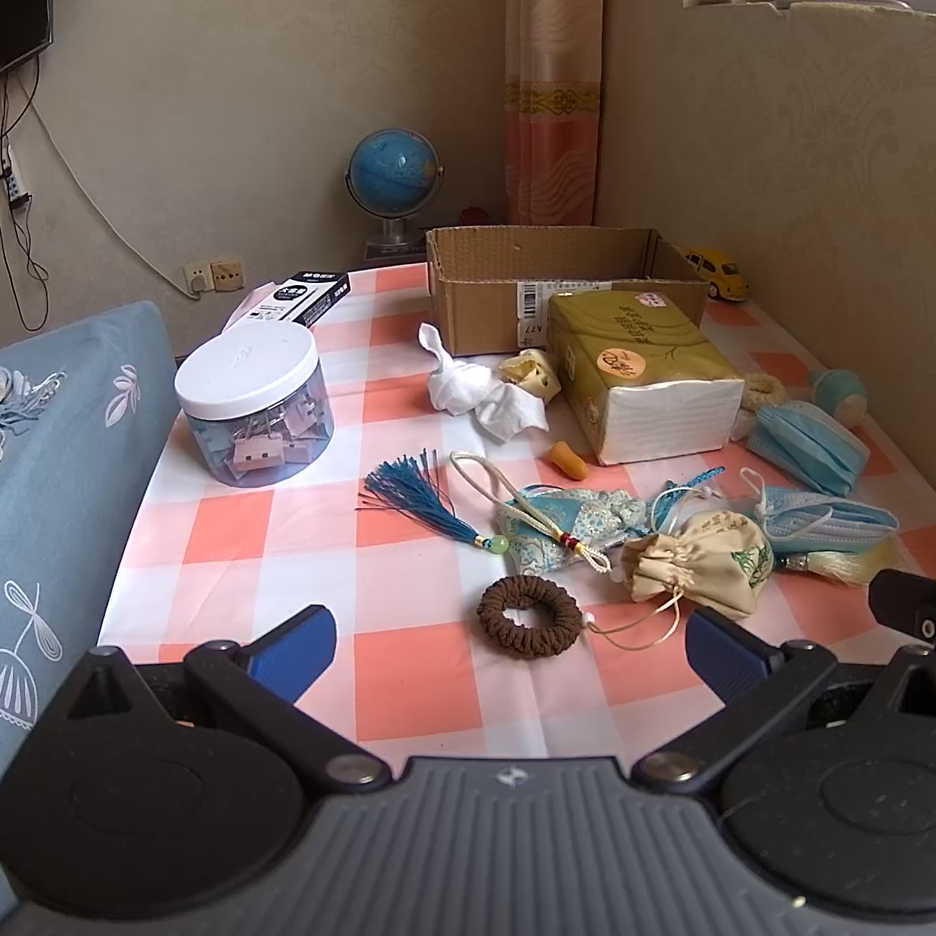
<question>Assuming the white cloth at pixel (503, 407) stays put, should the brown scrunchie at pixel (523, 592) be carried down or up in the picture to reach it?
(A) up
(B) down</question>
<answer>(A) up</answer>
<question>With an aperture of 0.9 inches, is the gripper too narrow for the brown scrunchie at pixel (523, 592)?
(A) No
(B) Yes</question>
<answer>(B) Yes</answer>
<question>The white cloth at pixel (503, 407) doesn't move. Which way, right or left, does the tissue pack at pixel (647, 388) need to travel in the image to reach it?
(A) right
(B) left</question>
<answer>(B) left</answer>
